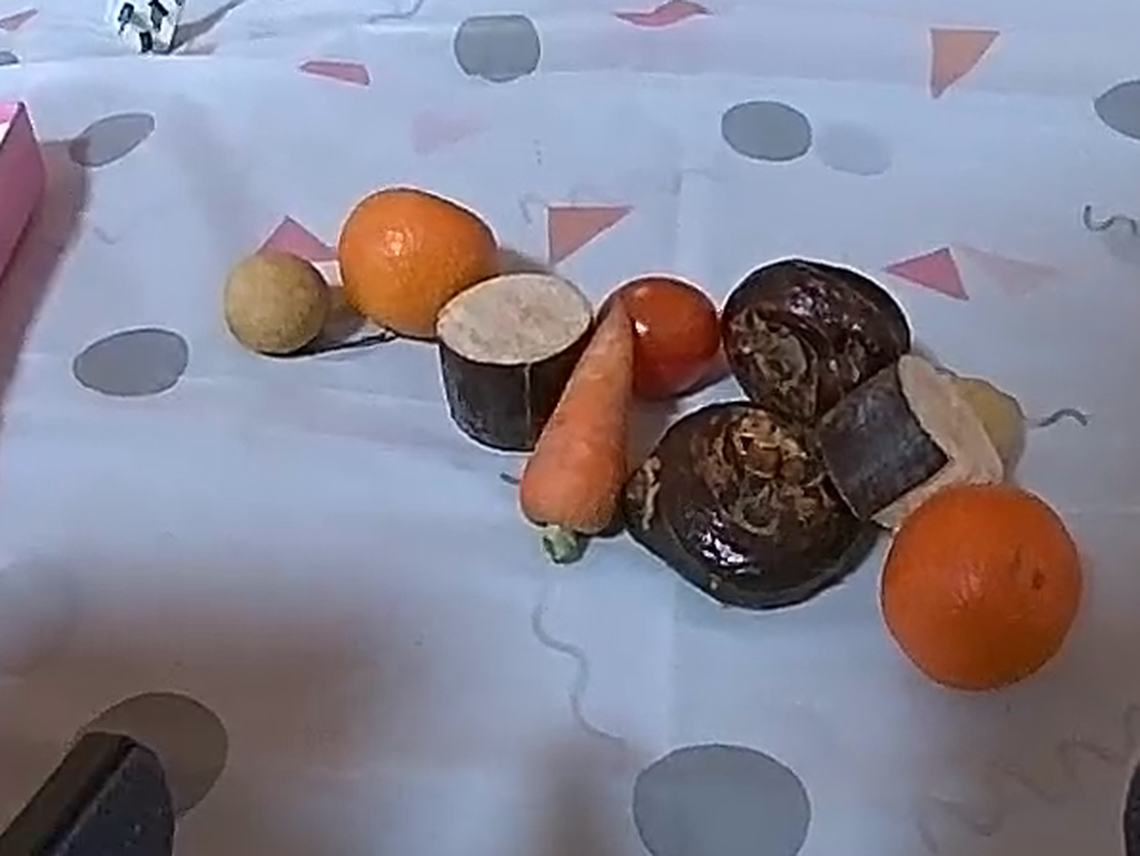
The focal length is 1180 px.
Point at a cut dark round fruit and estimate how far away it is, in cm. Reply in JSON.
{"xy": [516, 329], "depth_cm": 26.1}
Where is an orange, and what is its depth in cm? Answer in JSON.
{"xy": [982, 579], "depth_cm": 20.5}
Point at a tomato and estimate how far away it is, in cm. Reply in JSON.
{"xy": [675, 329], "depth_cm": 27.3}
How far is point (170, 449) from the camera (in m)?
0.256
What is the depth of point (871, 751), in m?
0.207
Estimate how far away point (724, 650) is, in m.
0.225
